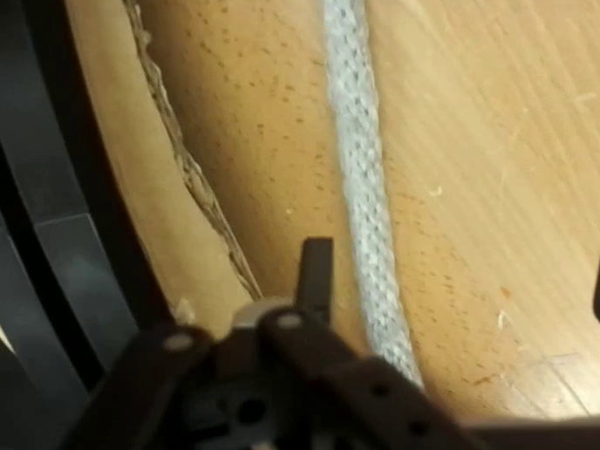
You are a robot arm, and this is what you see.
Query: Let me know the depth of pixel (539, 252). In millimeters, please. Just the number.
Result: 249
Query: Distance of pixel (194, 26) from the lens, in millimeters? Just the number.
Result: 272
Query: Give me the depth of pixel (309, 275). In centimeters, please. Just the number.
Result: 14.1
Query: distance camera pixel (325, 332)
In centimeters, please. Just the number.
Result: 11.7
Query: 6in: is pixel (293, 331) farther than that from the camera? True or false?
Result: False
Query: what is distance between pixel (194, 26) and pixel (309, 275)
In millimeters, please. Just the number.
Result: 167
